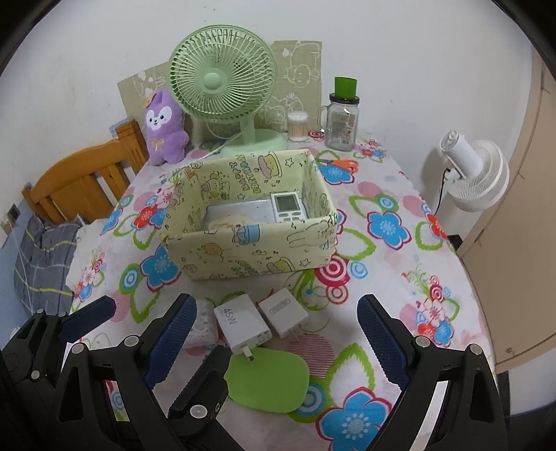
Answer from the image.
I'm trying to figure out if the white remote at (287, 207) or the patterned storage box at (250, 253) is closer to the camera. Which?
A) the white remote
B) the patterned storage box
B
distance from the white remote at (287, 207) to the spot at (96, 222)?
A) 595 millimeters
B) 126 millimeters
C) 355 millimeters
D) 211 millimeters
A
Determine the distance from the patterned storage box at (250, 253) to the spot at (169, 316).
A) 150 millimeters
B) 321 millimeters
A
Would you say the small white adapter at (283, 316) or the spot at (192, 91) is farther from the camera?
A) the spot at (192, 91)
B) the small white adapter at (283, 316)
A
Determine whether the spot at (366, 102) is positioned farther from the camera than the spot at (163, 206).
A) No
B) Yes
B
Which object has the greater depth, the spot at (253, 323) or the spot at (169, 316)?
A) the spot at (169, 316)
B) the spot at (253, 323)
B
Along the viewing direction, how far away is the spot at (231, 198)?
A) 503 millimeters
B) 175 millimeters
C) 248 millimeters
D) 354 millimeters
D
